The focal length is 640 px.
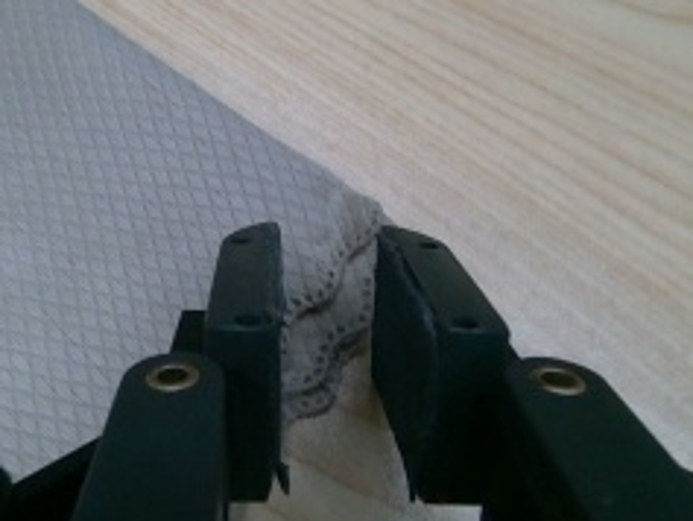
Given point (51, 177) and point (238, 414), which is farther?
point (51, 177)

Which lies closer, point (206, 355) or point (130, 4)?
point (206, 355)

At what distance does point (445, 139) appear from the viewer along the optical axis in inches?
5.34

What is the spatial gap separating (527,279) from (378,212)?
31 mm

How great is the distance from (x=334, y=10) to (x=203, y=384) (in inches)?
4.29

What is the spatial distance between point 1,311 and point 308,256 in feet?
0.19

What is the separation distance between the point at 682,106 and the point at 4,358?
0.15 metres

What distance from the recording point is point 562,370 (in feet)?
0.24

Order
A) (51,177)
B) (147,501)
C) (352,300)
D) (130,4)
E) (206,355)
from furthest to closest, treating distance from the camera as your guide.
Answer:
(130,4) > (51,177) > (352,300) > (206,355) > (147,501)

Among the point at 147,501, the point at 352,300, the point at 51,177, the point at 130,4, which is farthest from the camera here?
the point at 130,4

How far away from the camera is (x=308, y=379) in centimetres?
10.6

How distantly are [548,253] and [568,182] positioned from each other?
0.02 metres

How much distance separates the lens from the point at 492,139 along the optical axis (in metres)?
0.14

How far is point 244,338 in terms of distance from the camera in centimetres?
7.1

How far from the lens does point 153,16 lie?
0.14m

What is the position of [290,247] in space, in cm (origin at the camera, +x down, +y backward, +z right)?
(-0.2, -10.2, -0.9)

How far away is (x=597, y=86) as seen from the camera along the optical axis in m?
0.15

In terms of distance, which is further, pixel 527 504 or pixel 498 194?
pixel 498 194

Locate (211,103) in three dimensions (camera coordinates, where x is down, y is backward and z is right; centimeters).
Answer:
(-3.3, -13.1, -2.8)

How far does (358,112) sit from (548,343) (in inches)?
2.36

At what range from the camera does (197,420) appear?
0.202 ft

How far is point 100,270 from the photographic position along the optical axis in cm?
11.4

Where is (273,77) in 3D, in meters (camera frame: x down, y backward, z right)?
(-0.040, -0.137, -0.016)
